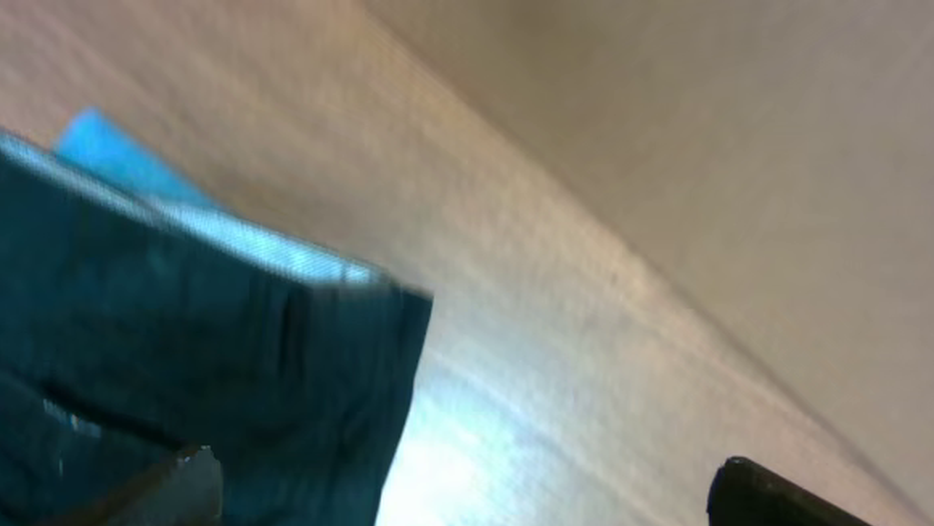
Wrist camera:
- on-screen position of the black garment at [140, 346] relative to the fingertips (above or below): above
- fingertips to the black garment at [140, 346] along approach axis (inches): 5
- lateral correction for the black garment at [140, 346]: left
